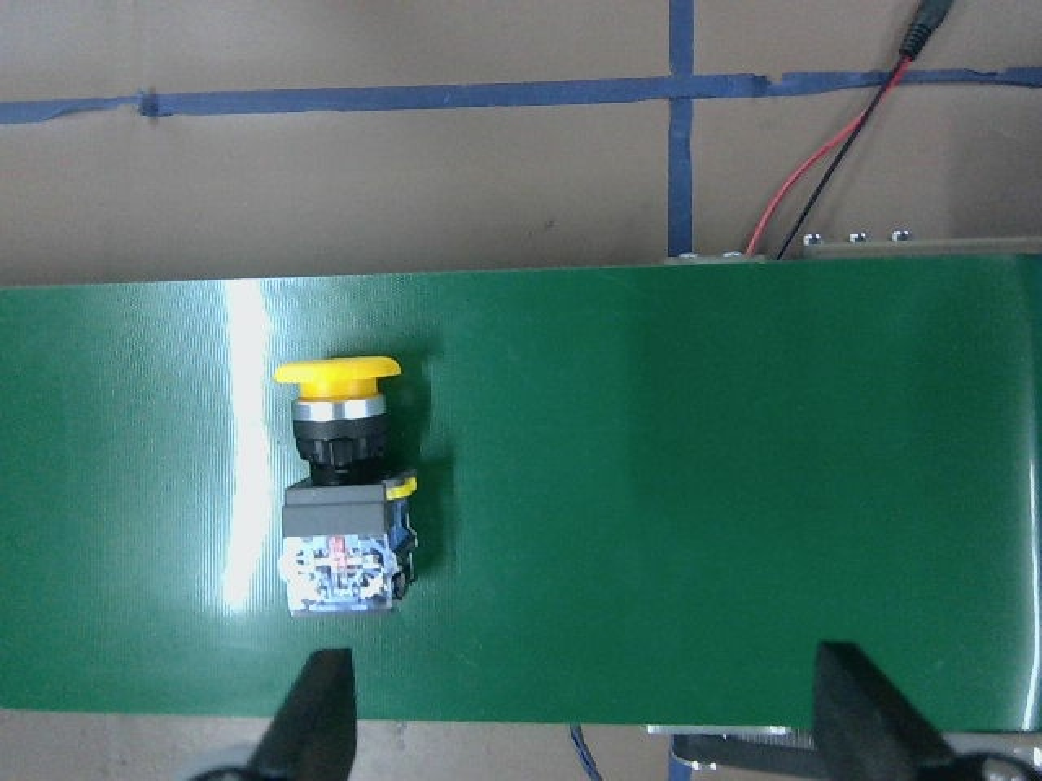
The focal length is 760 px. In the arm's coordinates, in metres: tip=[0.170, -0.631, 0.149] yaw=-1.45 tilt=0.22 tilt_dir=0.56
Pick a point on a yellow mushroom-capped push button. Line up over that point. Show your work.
Yellow mushroom-capped push button: pixel (337, 378)
Going straight down, the gripper lands at: (588, 586)
Offset right in the picture ≈ -0.076 m
Offset up in the picture ≈ 0.071 m
Picture right, in the arm's axes = (cos(yaw), sin(yaw)) = (cos(-1.45), sin(-1.45)) = (0.121, -0.993)
Picture up, in the arm's axes = (-sin(yaw), cos(yaw)) = (0.993, 0.121)
Move = offset right × picture right + offset up × picture up = -0.076 × (0.121, -0.993) + 0.071 × (0.993, 0.121) = (0.061, 0.084) m
Target = tip + move = (0.170, -0.631) + (0.061, 0.084) = (0.231, -0.547) m
Length of the move = √(0.061² + 0.084²) = 0.104 m
Already lined up (within 0.02 m)? 0.104 ≥ 0.02, so no
